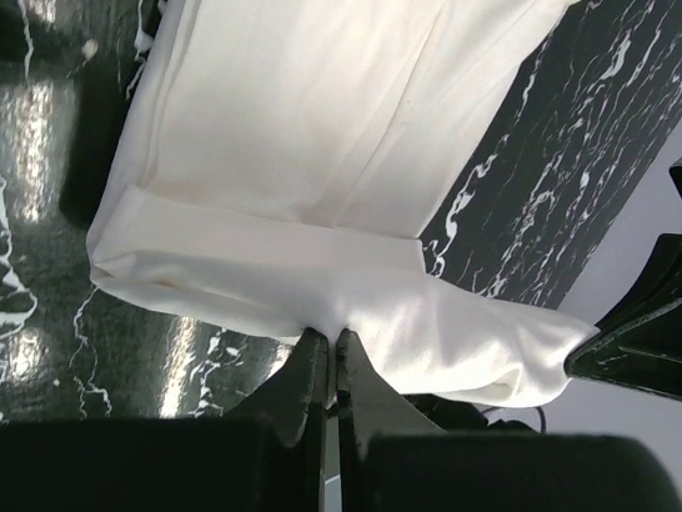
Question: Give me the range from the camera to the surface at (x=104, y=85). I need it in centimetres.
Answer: Roughly 19.8 centimetres.

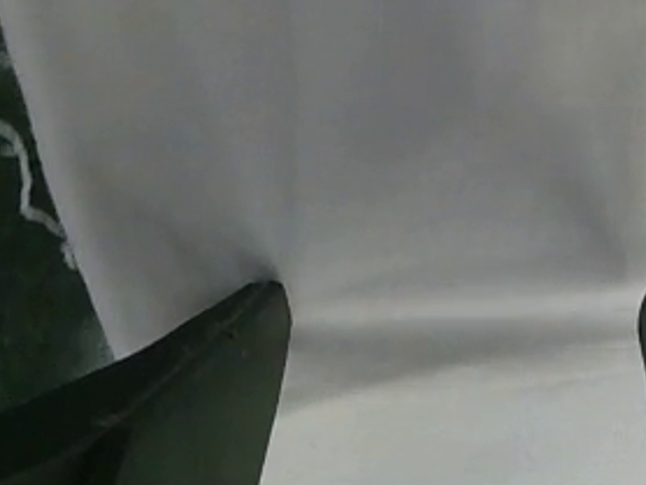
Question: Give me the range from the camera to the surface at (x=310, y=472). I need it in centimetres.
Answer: Roughly 18.8 centimetres.

